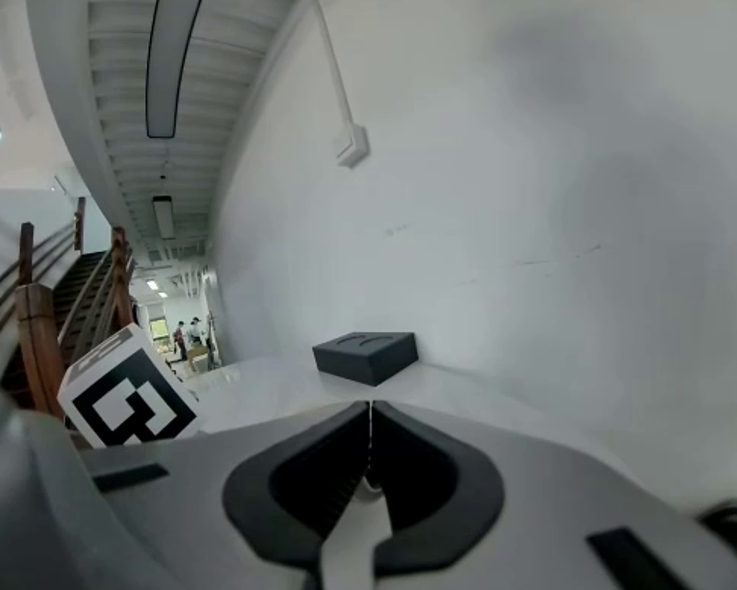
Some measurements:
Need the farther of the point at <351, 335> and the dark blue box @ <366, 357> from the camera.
the point at <351, 335>
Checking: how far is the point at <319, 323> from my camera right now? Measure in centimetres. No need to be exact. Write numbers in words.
eighty-six centimetres
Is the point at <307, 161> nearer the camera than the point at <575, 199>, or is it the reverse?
the point at <575, 199>
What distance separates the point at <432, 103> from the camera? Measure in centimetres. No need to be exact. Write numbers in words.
thirty-eight centimetres
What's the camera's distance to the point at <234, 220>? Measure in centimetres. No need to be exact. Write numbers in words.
one hundred sixty-five centimetres
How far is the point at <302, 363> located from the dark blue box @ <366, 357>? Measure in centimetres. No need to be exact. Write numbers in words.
thirty-eight centimetres
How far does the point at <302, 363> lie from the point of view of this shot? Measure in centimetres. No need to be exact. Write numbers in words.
seventy-three centimetres
